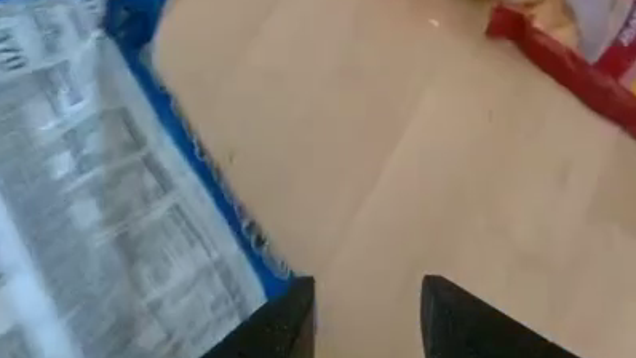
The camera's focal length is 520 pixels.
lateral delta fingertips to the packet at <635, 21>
14.2 centimetres to the right.

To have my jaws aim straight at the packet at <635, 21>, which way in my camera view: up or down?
Up.

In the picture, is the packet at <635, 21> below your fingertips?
No.

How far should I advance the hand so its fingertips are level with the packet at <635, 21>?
Approx. 16.7 centimetres.

